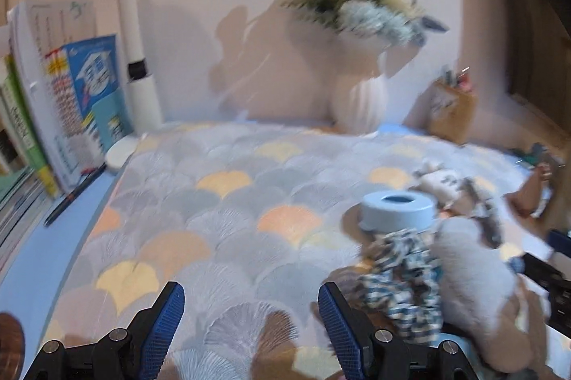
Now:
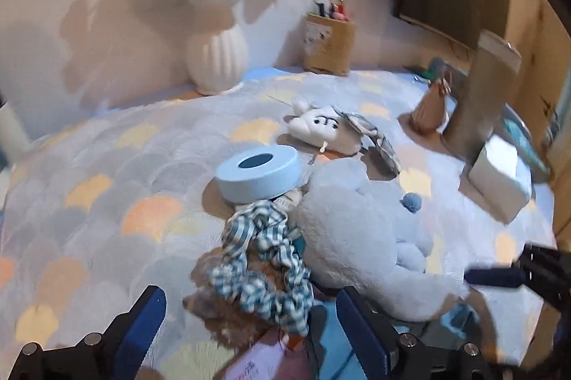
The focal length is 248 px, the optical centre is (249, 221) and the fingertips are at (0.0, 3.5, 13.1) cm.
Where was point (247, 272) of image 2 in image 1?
[395, 284]
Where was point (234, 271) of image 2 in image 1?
[384, 281]
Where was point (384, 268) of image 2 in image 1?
[494, 310]
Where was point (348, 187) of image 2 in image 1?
[473, 238]
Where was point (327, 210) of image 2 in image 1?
[464, 247]
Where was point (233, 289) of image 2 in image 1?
[381, 296]
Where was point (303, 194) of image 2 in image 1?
[435, 237]
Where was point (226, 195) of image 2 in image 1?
[367, 222]
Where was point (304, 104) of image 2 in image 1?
[433, 164]
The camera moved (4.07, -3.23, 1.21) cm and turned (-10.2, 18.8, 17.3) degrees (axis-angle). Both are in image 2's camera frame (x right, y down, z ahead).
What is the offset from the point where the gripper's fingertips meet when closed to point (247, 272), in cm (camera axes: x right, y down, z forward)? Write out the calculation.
Same point in image 1: (395, 284)
Lens distortion: large, but it has little effect on this depth
Corrected for the turn = (395, 284) rotated by (10.2, -18.8, -17.3) degrees = (304, 206)
Parallax in y = 206 - 272 = -66 px
Pixels from centre = 206 - 221 = -15 px
Depth = (focal length * move down - pixels from centre * move ahead) / parallax = (248 * (-3.23) - (-15) * 1.21) / (-66) = (-801.04 - (-18.15)) / (-66) = -782.89 / (-66) = 11.9 cm
Right of the camera = (x - centre x) * depth / focal length = (247 - 249) * 11.9 / 248 = -0.1 cm
Down from the camera = (y - centre y) * depth / focal length = (272 - 221) * 11.9 / 248 = 2.4 cm
From the fingertips = (right, down, depth) - fingertips = (-0.1, 2.4, 11.9) - (0.0, 3.5, 13.1) = (-0.1, -1.1, -1.2) cm
Between the fingers? maybe
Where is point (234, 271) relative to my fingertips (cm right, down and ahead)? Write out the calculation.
Same point in image 1: (384, 281)
Lens distortion: large, but it has little effect on this depth
Corrected for the turn = (384, 281) rotated by (10.2, -18.8, -17.3) degrees = (295, 206)
Parallax in y = 206 - 271 = -65 px
Pixels from centre = 206 - 221 = -15 px
Depth = (focal length * move down - pixels from centre * move ahead) / parallax = (248 * (-3.23) - (-15) * 1.21) / (-65) = (-801.04 - (-18.15)) / (-65) = -782.89 / (-65) = 12.0 cm
Right of the camera = (x - centre x) * depth / focal length = (234 - 249) * 12.0 / 248 = -0.7 cm
Down from the camera = (y - centre y) * depth / focal length = (271 - 221) * 12.0 / 248 = 2.4 cm
From the fingertips = (right, down, depth) - fingertips = (-0.7, 2.4, 12.0) - (0.0, 3.5, 13.1) = (-0.7, -1.1, -1.1) cm
Between the fingers? maybe
